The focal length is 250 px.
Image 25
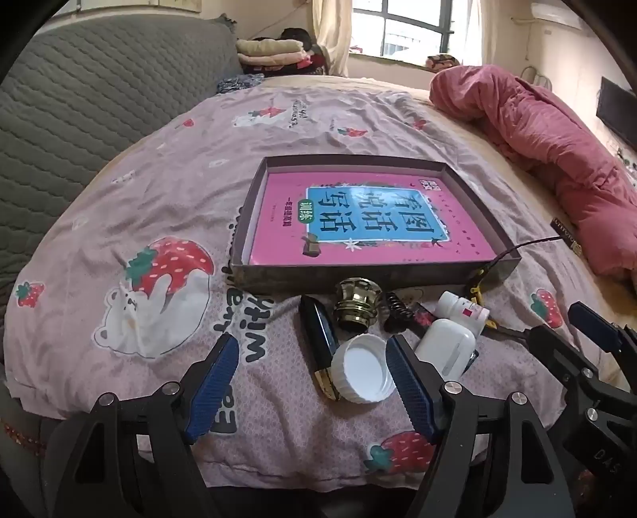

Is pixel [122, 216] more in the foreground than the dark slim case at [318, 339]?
No

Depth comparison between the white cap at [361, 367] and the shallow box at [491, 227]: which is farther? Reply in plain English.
The shallow box is farther.

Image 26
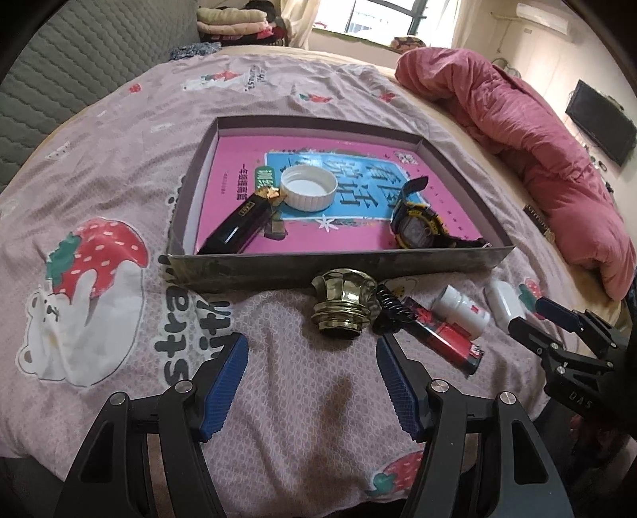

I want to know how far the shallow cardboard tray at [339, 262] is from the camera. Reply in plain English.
Somewhere near 14.9 centimeters.

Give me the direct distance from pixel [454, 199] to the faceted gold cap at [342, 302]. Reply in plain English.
roughly 23.0 centimeters

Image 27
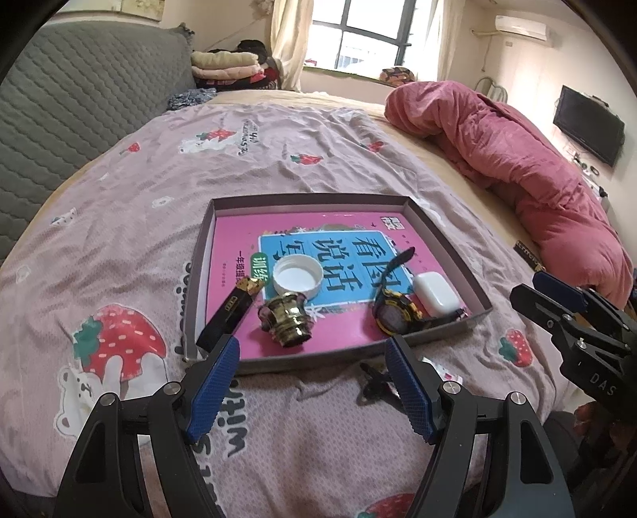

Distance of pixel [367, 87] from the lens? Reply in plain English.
Looks like 222.5 centimeters.

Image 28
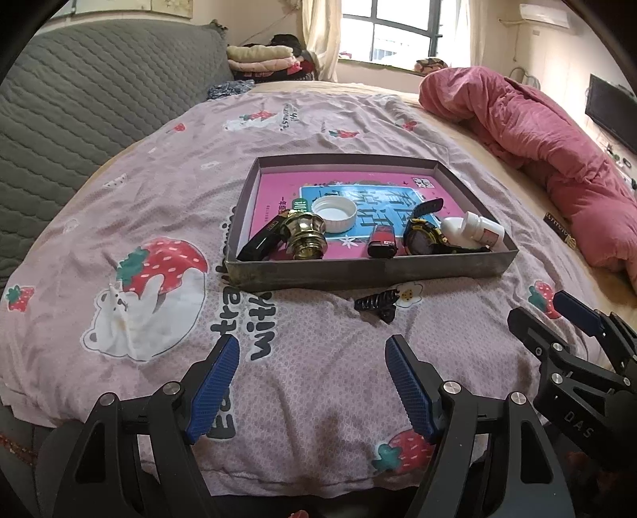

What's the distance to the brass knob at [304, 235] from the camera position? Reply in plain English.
20.7 centimeters from the camera.

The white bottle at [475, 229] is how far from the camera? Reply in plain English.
Its depth is about 20.9 centimeters.

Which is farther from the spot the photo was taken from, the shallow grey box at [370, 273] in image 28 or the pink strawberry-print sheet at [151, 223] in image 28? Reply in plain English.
The pink strawberry-print sheet is more distant.

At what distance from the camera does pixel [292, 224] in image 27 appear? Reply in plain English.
Maybe 32.1 centimeters.

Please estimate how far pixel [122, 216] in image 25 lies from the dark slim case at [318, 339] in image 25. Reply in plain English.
That's roughly 34.1 centimeters.

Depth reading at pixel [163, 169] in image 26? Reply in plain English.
Estimated at 20.9 centimeters.

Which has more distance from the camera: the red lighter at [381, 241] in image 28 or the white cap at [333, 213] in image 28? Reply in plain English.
The white cap is the more distant one.

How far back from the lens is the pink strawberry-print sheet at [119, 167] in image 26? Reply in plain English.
Somewhere near 19.5 centimeters.

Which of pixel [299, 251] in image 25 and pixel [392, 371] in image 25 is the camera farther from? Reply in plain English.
I'd go with pixel [299, 251] in image 25.

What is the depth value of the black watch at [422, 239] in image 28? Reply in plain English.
The camera is 20.8 centimeters from the black watch at [422, 239] in image 28.

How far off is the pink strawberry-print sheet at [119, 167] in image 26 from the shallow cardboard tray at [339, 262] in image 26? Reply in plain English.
Straight line: 26.8 centimeters.

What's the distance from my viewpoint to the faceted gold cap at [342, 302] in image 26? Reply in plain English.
About 14.0 centimeters from the camera.

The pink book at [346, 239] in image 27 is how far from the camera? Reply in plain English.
31.0 centimeters from the camera.

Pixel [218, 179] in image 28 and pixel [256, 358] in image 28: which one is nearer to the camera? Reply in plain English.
Pixel [256, 358] in image 28, by the look of it.

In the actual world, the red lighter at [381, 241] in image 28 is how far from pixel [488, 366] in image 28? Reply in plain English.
That's roughly 14.4 centimeters.

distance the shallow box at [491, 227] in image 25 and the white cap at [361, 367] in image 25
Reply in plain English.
They're about 24.7 centimeters apart.

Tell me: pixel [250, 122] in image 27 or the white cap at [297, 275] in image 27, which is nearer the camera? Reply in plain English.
The closer one is the white cap at [297, 275] in image 27.

